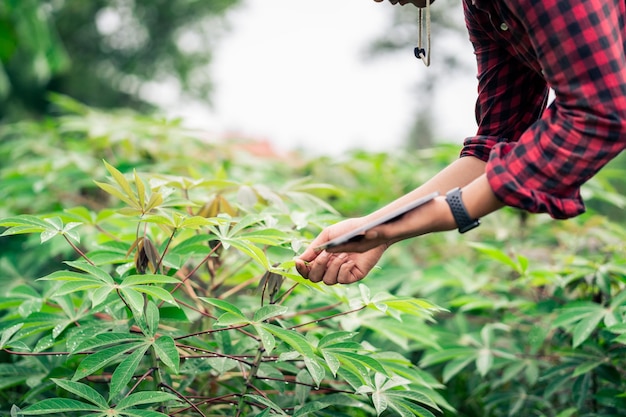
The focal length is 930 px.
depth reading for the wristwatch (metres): 1.24
